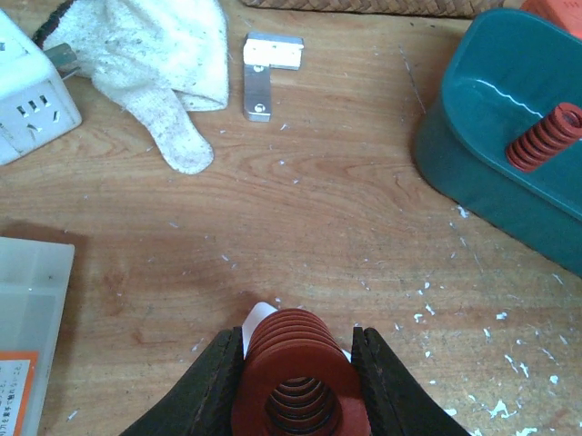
[request] Estimate how far point (539, 303) lies from point (55, 279) in the physical scene.
[1] 66.9 centimetres
[2] 30.8 centimetres
[reply] [2]
[request] I'd like the distance from the camera to point (539, 303).
[1] 11.5 centimetres
[2] 25.1 centimetres
[reply] [2]
[request] What's the depth to point (269, 24)?
[1] 58.6 centimetres
[2] 30.9 centimetres
[3] 16.2 centimetres
[4] 111.3 centimetres
[reply] [2]
[request] depth from camera for point (408, 213)
[1] 25.9 centimetres
[2] 6.4 centimetres
[3] 12.8 centimetres
[reply] [1]
[request] Which of point (95, 274) and point (463, 301) is at the front, depth-wise?
[1] point (463, 301)
[2] point (95, 274)
[reply] [2]
[request] Find the distance between point (44, 336) and the camera.
[1] 32.7 centimetres
[2] 17.1 centimetres
[reply] [2]
